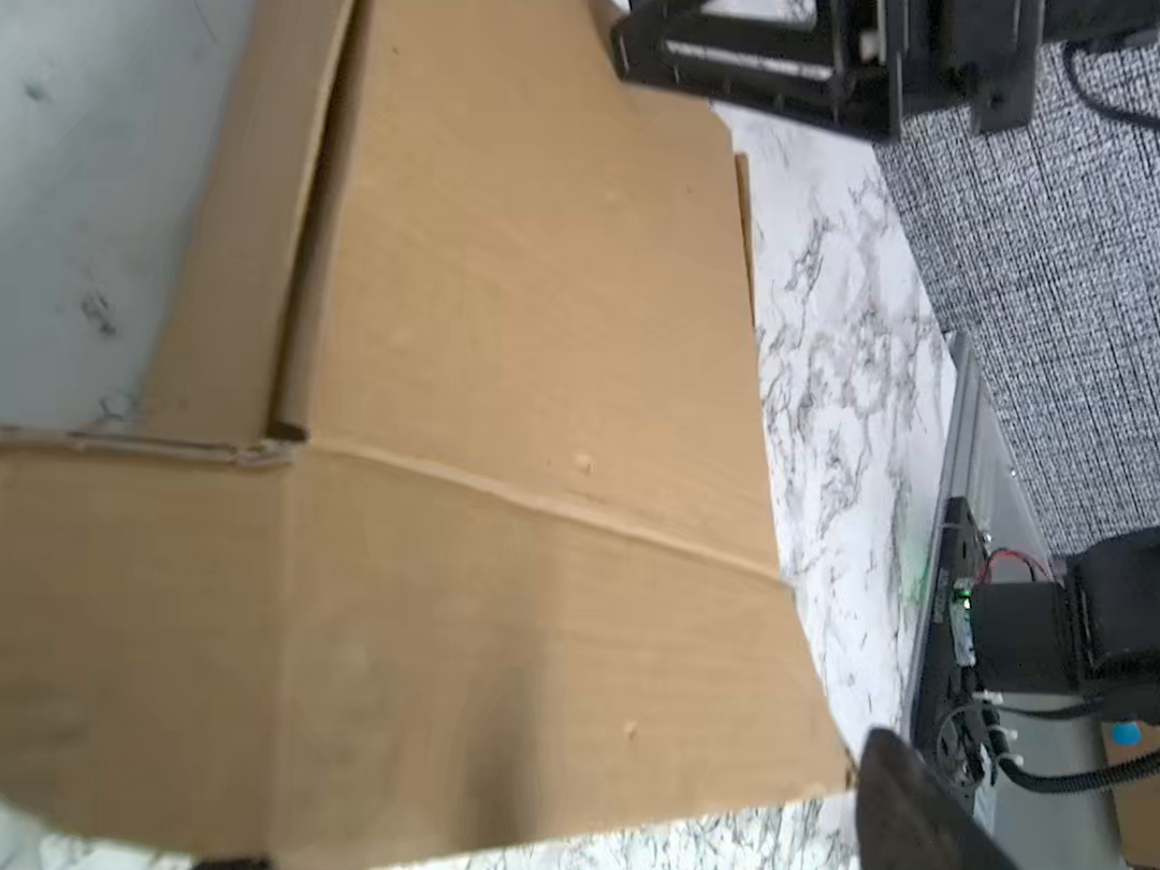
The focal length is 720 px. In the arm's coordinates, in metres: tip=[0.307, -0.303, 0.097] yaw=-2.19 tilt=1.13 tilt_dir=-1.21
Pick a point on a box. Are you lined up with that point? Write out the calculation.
Box: at (489, 370)
Spot straight below the gripper: (503, 753)
Gap right in the image ≈ 0.000 m
Gap up in the image ≈ 0.058 m
Image right, in the arm's axes = (cos(yaw), sin(yaw)) = (cos(-2.19), sin(-2.19)) = (-0.580, -0.814)
Image up, in the arm's axes = (-sin(yaw), cos(yaw)) = (0.814, -0.580)
Move = gap right × image right + gap up × image up = 0.000 × (-0.580, -0.814) + 0.058 × (0.814, -0.580) = (0.047, -0.034) m
Target = tip + move = (0.307, -0.303) + (0.047, -0.034) = (0.354, -0.337) m
Length of the move = √(0.047² + (-0.034)²) = 0.058 m
Lined up (within 0.02 m)? 0.058 ≥ 0.02, so no
